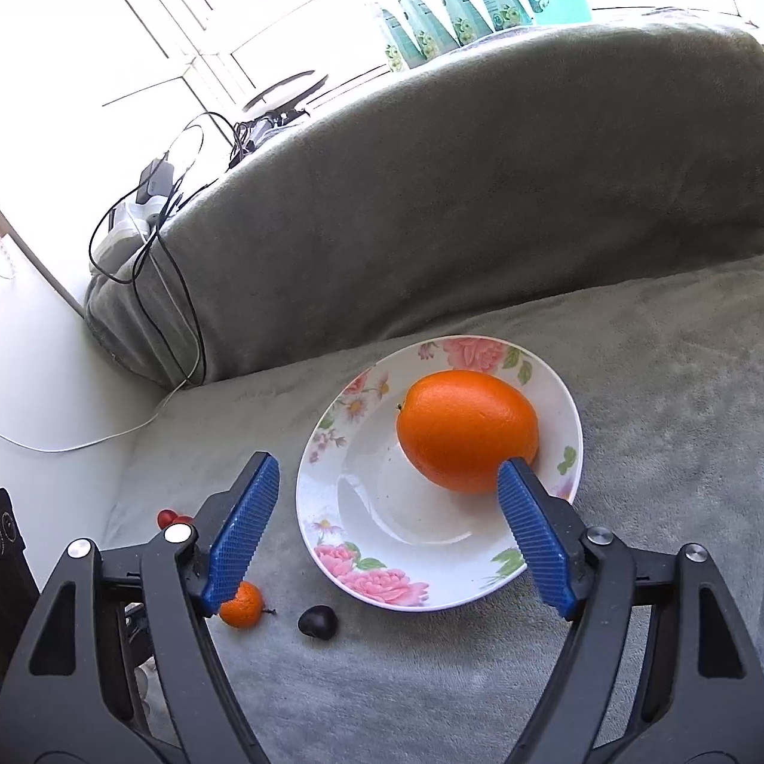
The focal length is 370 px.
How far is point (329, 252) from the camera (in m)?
0.301
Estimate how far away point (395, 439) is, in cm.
25.7
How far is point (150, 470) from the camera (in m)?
0.401
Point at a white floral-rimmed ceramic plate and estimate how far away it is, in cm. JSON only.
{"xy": [407, 544], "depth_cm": 20.0}
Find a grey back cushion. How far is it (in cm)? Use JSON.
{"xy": [527, 166], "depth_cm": 21.7}
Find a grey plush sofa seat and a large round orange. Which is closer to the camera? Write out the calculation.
Grey plush sofa seat: pixel (570, 193), depth ≈ 22.3 cm
Large round orange: pixel (460, 422), depth ≈ 16.0 cm
Compare the depths: 16.0 < 22.3
Closer: large round orange
